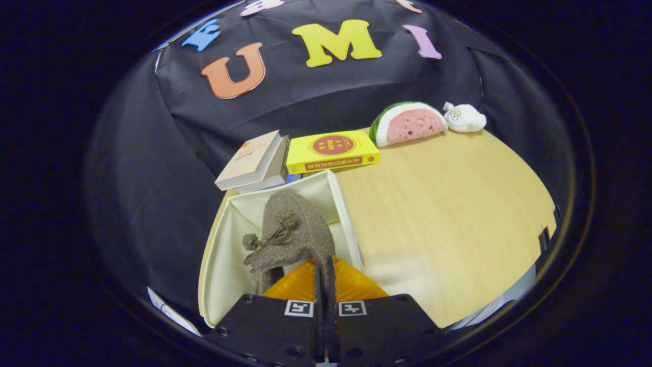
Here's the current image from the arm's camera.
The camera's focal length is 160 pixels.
Prompt: Looking at this photo, would you say the beige book @ (249, 159) is nearer to the camera than pixel (387, 250)? Answer yes or no.
Response: no

Prompt: How far off is the yellow book @ (331, 150) from whoever took this picture? No need to be exact. Write numbers in words.
Response: forty-seven centimetres

Prompt: Determine whether the watermelon-slice plush @ (410, 125) is positioned at a distance of less than 27 centimetres from the camera. Answer yes or no.
Response: no

Prompt: How far back from the lens is pixel (354, 293)? No need to be exact. Write numbers in words.
Response: eight centimetres

Prompt: Distance, the yellow book @ (331, 150) to the beige book @ (249, 159)? No need to be exact. Write numbers in words.
Response: twenty-five centimetres

